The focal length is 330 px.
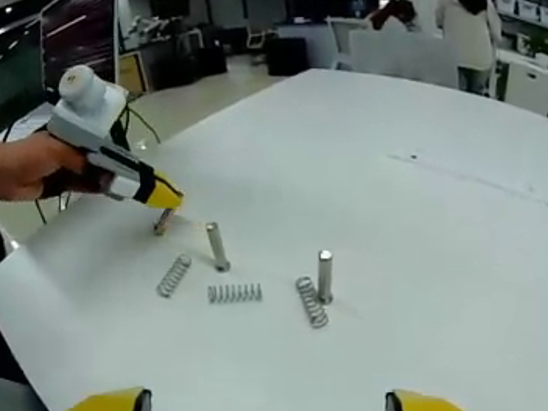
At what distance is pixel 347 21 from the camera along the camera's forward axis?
2.20 metres

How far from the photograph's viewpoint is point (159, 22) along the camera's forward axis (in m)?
4.57

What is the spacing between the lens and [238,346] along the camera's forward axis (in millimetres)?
264

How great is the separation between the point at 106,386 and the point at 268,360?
0.15 meters

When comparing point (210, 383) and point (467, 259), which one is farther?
point (467, 259)

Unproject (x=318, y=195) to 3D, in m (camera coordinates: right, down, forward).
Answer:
(0.060, -0.014, 0.446)

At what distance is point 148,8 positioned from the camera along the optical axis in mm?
4542

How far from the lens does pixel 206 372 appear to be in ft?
0.80

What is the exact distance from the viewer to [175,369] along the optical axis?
0.811 feet

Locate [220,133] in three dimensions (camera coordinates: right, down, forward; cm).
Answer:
(-11.1, -15.5, 68.1)

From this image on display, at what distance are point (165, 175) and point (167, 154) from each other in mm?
87

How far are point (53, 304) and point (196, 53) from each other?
17.156 feet

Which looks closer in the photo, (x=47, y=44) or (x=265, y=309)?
(x=265, y=309)

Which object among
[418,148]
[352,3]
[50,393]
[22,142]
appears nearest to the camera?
[50,393]

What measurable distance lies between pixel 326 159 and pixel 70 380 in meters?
0.47

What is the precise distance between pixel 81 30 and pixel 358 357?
0.67 m

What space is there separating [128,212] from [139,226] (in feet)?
0.17

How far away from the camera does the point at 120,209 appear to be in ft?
1.56

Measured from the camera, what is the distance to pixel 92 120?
0.28 meters

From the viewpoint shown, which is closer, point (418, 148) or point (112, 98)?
point (112, 98)

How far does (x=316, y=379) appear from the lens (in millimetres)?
232

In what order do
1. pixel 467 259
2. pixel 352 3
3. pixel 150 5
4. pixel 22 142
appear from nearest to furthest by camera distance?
pixel 22 142
pixel 467 259
pixel 352 3
pixel 150 5

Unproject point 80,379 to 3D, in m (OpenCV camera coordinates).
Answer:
(-0.183, 0.157, 0.238)
